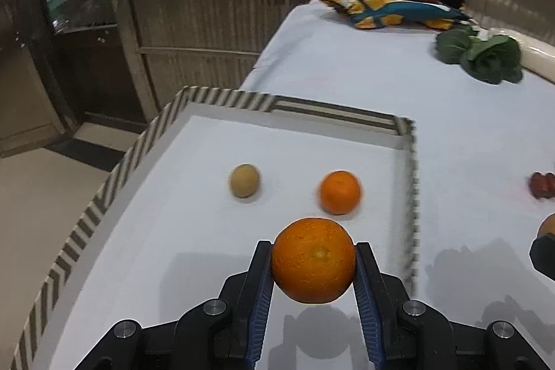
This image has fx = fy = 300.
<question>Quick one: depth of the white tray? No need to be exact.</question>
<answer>Approximately 0.19 m.</answer>
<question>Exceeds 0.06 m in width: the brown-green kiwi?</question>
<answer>nope</answer>
